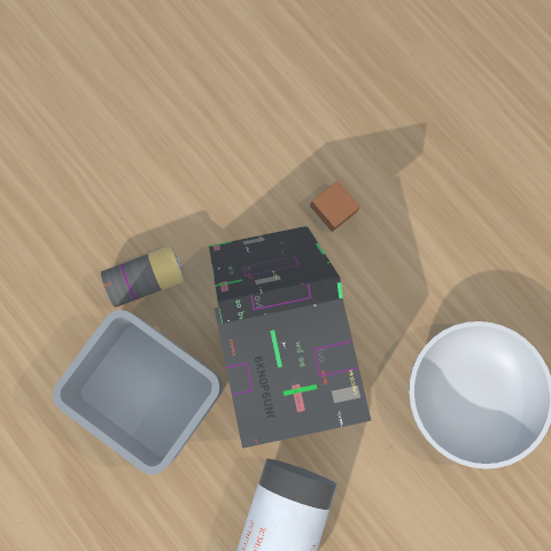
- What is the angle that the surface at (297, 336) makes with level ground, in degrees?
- About 0 degrees
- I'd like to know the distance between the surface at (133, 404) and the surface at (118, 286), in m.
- About 0.079 m
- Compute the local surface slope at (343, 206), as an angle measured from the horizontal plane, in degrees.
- About 0 degrees
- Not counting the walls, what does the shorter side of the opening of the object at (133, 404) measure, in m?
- About 0.061 m
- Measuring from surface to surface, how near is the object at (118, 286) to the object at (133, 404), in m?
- About 0.009 m
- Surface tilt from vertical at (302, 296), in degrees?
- About 58 degrees
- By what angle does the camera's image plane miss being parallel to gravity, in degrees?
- About 80 degrees
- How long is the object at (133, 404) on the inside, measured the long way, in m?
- About 0.073 m
